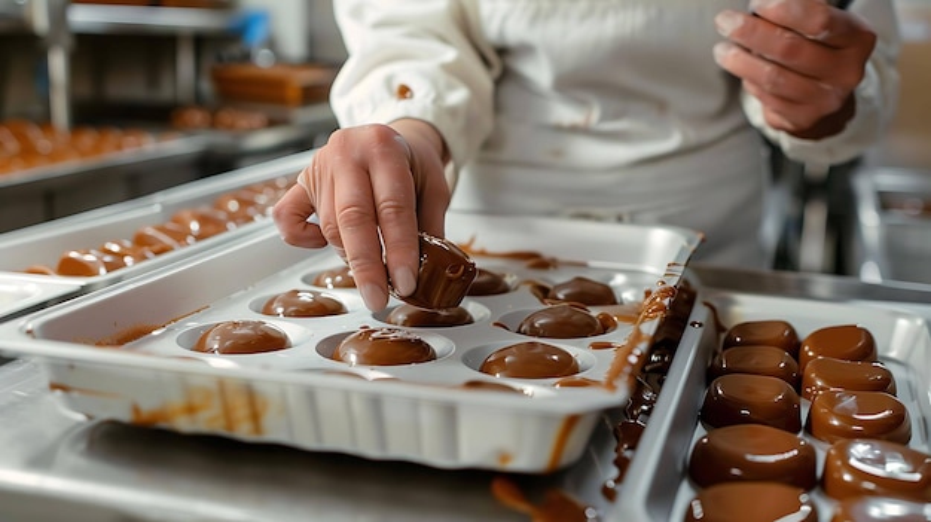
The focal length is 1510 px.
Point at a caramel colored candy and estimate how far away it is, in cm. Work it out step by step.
Pixel: (753, 457)
Opposite edges: (692, 454), (817, 460)
Span in pixels = sqrt((817 - 692)^2 + (460 - 454)^2) = 125 px
Actual span: about 5.3 cm
Distance from the camera = focal length * actual span / span in pixels = 1510 * 5.3 / 125 = 64.0 cm
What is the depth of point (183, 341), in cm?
72.5
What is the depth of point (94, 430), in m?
0.653
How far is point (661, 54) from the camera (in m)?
0.948
